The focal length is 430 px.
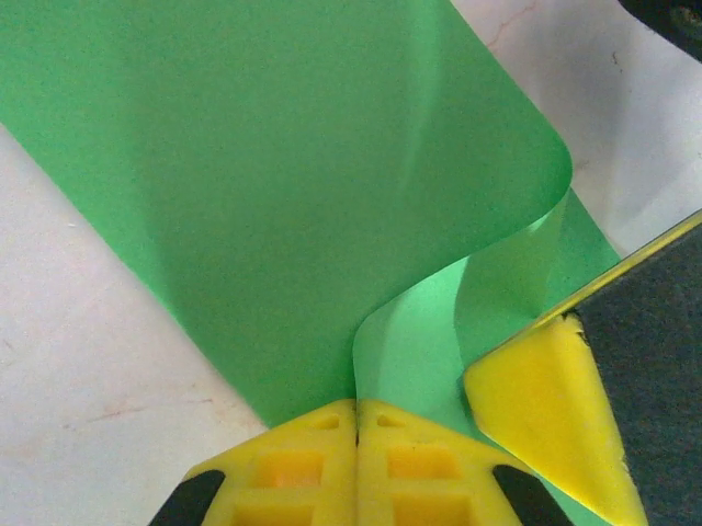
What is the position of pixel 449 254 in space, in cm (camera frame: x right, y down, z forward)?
(2.4, -0.2, 10.5)

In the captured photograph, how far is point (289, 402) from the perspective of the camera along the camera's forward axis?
9.2cm

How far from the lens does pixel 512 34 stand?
0.375 ft

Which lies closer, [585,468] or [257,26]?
[585,468]

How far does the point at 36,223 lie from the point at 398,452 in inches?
3.07

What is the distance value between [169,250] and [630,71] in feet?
0.45

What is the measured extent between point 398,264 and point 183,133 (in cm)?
5.5

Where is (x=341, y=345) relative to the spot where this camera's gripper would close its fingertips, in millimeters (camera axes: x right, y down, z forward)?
(-4, -16, 2)

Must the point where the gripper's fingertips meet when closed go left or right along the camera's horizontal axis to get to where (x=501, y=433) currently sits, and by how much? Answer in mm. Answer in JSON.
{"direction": "right", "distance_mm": 30}

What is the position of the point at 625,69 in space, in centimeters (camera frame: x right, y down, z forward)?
(8.1, -5.7, 12.5)

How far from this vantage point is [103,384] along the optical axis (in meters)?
0.08

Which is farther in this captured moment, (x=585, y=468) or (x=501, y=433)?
(x=501, y=433)

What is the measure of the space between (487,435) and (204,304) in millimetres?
67

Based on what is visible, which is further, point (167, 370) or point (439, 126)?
point (439, 126)

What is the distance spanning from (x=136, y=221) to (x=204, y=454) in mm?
49

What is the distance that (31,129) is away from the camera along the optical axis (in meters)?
0.08

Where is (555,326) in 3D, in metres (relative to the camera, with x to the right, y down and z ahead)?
(0.033, 0.010, 0.069)

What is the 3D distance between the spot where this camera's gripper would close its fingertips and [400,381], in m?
0.01

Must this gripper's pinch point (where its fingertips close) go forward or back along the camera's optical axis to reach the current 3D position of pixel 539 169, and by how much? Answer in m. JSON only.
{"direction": "forward", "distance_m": 0.021}

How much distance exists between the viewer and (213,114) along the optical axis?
9.1 cm

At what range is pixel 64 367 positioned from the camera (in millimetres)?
80

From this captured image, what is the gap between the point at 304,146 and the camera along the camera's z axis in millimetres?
96

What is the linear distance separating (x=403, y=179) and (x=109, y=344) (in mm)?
72

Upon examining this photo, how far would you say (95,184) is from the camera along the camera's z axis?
8.4 centimetres

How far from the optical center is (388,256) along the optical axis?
100mm
